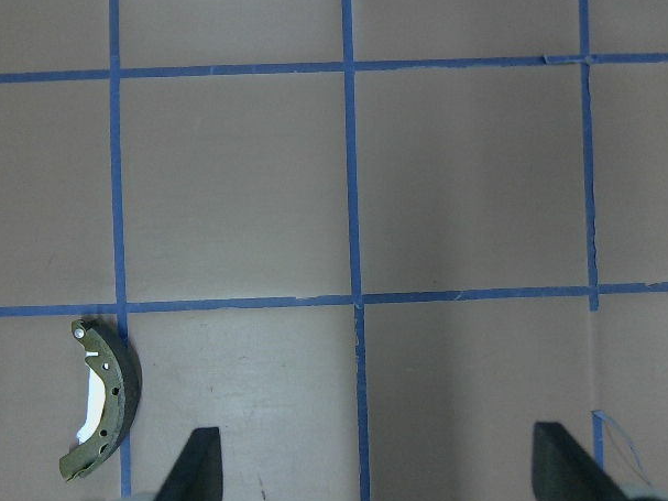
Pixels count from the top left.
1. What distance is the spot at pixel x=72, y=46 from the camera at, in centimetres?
roughly 52.0cm
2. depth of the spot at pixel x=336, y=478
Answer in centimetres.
roughly 51.5cm
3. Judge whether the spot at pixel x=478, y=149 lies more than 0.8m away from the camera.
no
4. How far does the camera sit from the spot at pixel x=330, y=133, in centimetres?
roughly 52.3cm
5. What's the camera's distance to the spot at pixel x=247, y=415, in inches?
roughly 20.3in
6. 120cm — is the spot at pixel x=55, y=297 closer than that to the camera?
yes
